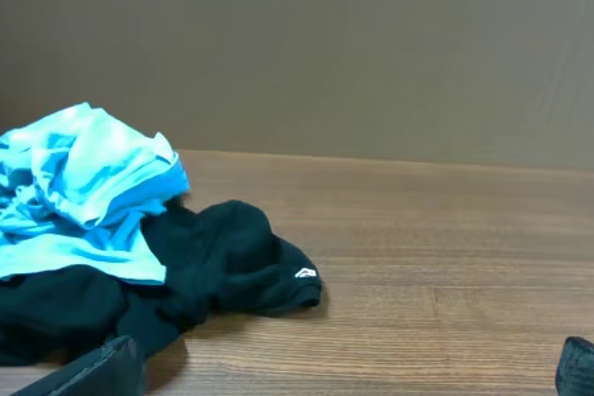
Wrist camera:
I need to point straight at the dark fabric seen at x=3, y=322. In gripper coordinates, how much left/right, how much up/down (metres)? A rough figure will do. left 0.22m, then down 0.11m
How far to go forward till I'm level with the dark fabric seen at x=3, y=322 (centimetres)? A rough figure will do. 14cm
